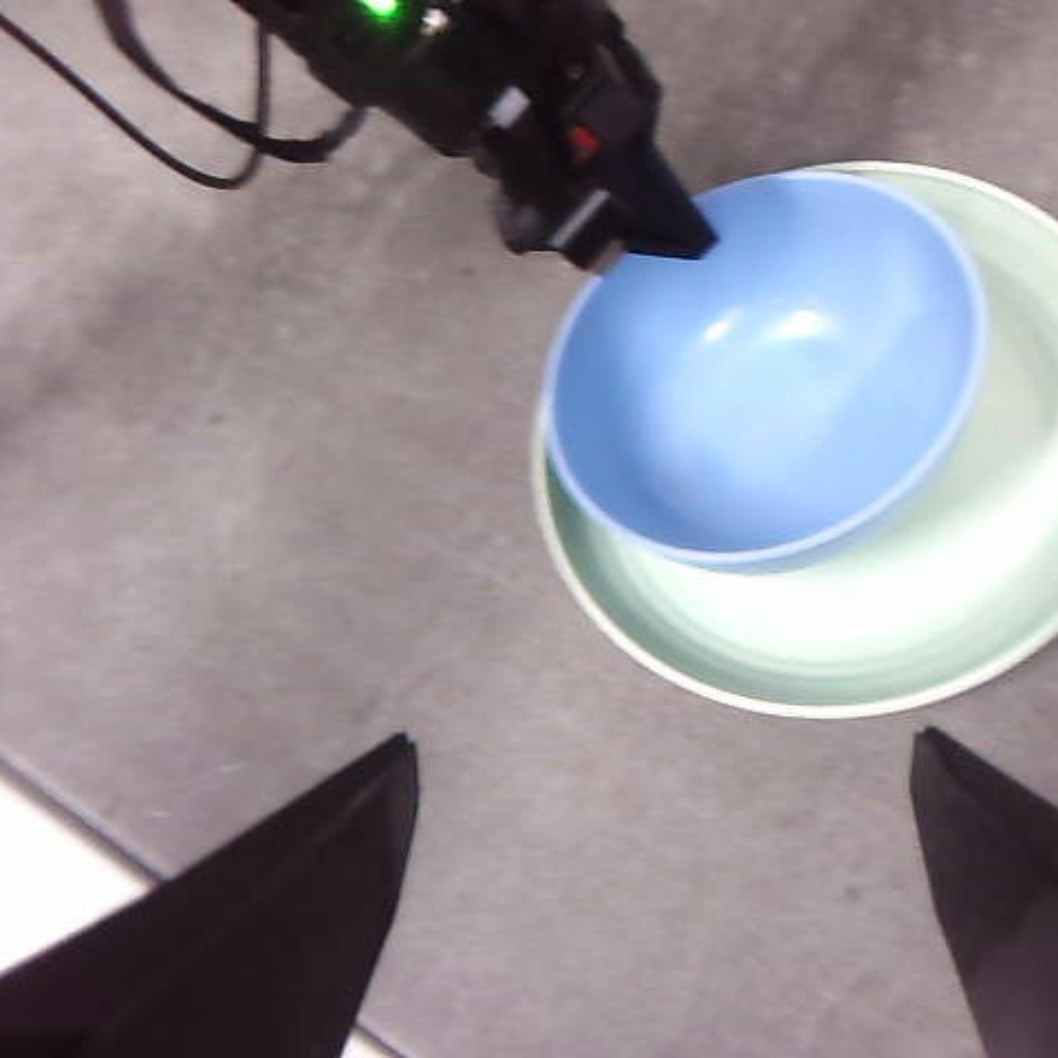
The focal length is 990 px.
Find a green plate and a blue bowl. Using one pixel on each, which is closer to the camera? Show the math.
Green plate: at (1010, 541), depth ≈ 32.2 cm
Blue bowl: at (750, 397), depth ≈ 35.5 cm
Compare the depths: 32.2 < 35.5
Answer: green plate
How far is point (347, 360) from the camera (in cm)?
41.7
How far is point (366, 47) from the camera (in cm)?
24.8
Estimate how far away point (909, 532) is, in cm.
33.1
